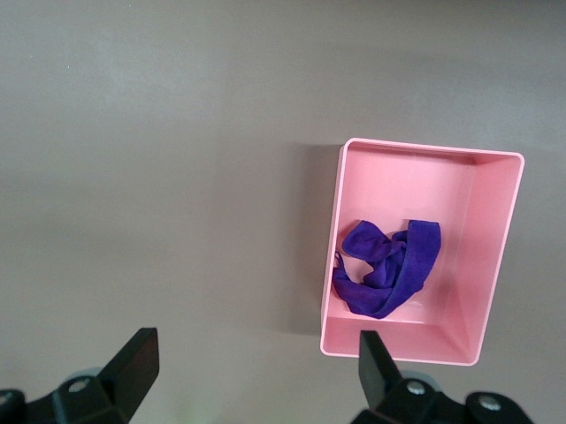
is the gripper right of the cloth at column 388, row 269
(Y/N)
Answer: N.
In order to align with the pink bin at column 494, row 256, should the arm translate left or right?
Answer: Relative to my fingers, the pink bin at column 494, row 256 is on my right.
Given the gripper's current pointing direction, how far ahead of the fingertips is the cloth at column 388, row 269? A rough figure will do.
Answer: Along the gripper's pointing direction, the cloth at column 388, row 269 lies ahead of the fingertips by 373 mm.
How far must you still advance to be level with the pink bin at column 494, row 256? A rough figure will do.
Answer: The pink bin at column 494, row 256 lies ahead of the gripper tips, along the gripper axis, by 318 mm.
